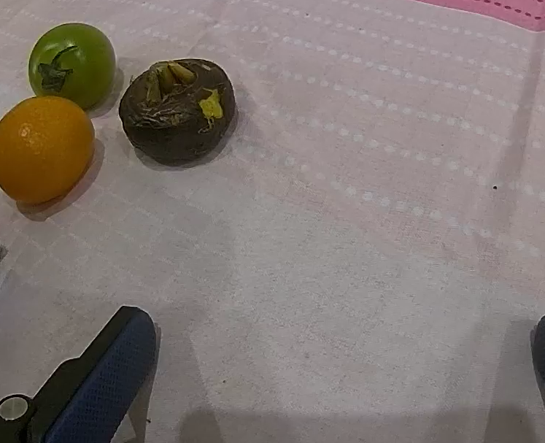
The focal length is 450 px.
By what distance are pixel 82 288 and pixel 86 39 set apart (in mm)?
94

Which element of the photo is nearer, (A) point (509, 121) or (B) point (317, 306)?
(B) point (317, 306)

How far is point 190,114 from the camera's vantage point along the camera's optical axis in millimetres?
140

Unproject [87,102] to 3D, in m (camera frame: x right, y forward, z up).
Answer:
(-0.075, 0.166, 0.045)

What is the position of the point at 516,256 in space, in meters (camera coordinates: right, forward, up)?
(0.070, 0.117, -0.011)

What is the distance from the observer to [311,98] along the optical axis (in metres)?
0.161

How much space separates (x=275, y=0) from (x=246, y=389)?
0.176m

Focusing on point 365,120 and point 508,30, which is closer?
point 365,120

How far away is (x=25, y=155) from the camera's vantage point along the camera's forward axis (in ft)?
0.425

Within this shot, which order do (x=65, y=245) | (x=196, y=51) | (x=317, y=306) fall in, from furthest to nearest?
(x=196, y=51) > (x=65, y=245) > (x=317, y=306)

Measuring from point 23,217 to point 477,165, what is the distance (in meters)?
0.162

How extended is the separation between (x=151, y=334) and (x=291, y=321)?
0.038m

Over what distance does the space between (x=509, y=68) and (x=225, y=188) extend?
0.411 ft

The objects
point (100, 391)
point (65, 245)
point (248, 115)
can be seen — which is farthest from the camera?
point (248, 115)

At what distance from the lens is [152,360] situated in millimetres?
115

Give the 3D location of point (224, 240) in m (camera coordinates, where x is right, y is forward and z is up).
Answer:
(-0.014, 0.134, -0.006)

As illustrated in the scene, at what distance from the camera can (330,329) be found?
0.379 feet

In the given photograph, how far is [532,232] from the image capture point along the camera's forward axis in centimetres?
12.0

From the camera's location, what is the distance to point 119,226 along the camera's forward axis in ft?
0.464

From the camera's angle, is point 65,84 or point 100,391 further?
point 65,84

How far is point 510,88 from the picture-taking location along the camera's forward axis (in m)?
0.153

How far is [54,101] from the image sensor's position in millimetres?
138

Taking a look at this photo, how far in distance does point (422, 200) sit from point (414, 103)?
43mm
